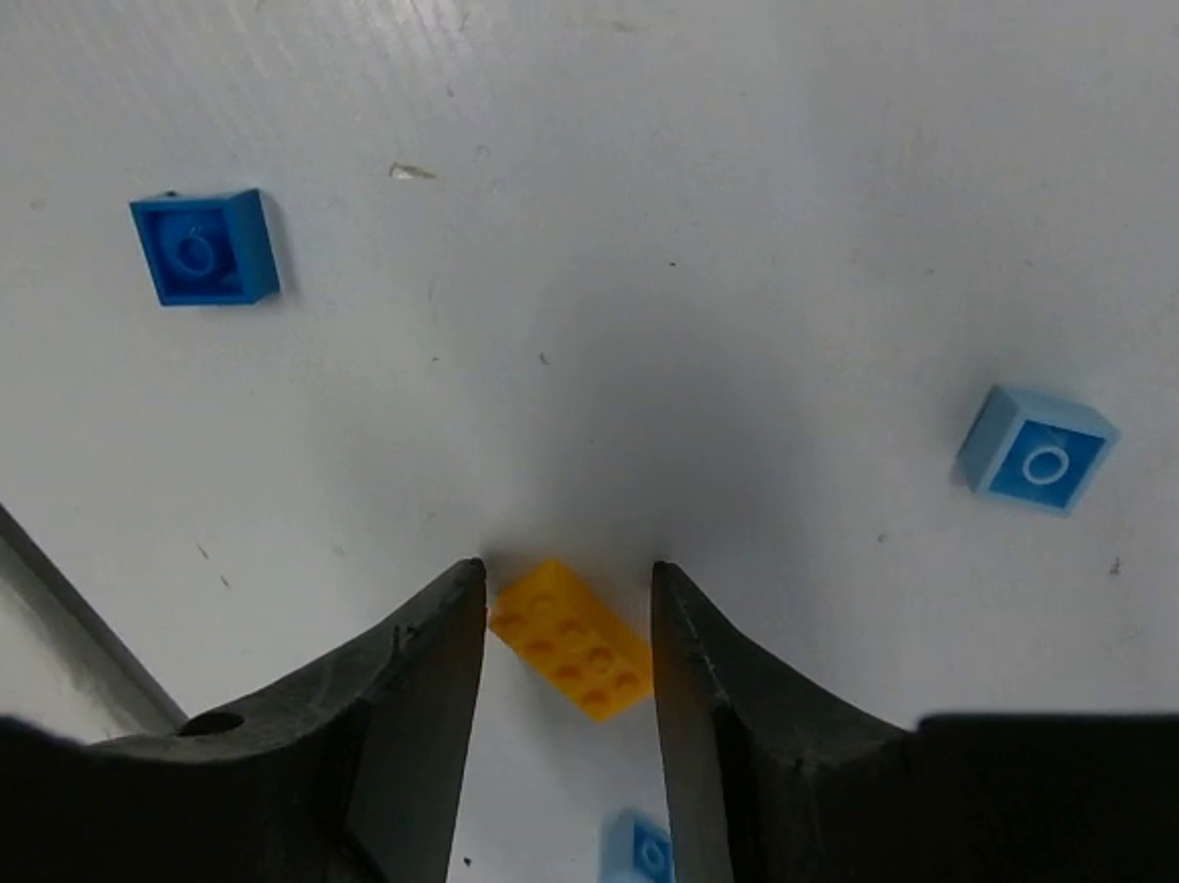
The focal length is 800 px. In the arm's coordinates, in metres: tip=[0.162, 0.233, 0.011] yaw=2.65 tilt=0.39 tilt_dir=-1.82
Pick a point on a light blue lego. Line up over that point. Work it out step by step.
Light blue lego: at (1034, 450)
Spot straight below the gripper: (565, 581)
Gap right in the image: about 0.074 m
Gap up in the image: about 0.034 m
Image right, in the arm's axes = (cos(yaw), sin(yaw)) = (cos(2.65), sin(2.65)) = (-0.882, 0.472)
Image up, in the arm's axes = (-sin(yaw), cos(yaw)) = (-0.472, -0.882)
Move = gap right * image right + gap up * image up = 0.074 * (-0.882, 0.472) + 0.034 * (-0.472, -0.882) = (-0.081, 0.005) m
New position = tip + move = (0.162, 0.233) + (-0.081, 0.005) = (0.081, 0.238) m
Length of the move = sqrt((-0.081)^2 + 0.005^2) = 0.081 m
Lined up already (within 0.02 m)? 0.081 >= 0.02, so no
